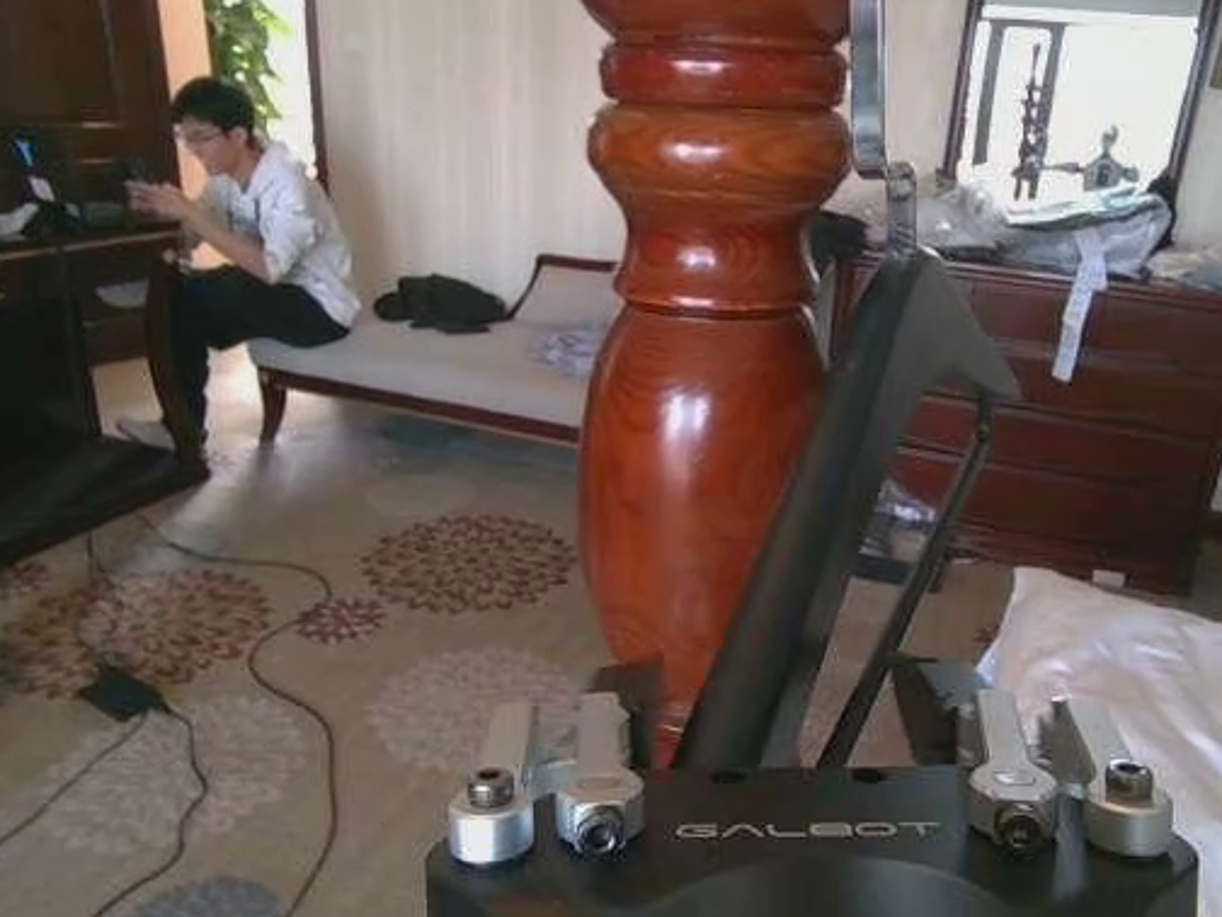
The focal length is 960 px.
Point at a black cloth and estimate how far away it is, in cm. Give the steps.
Pixel: (224, 306)
Opposite edges: (176, 362), (294, 286)
Apparent span = sqrt((294 - 176)^2 + (362 - 286)^2) = 140 px
Physical span: about 42.6 cm
Depth = focal length * physical span / apparent span = 960 * 42.6 / 140 = 292.1 cm
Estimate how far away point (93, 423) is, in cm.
304.8
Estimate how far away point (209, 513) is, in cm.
284.7
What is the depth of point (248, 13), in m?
3.922
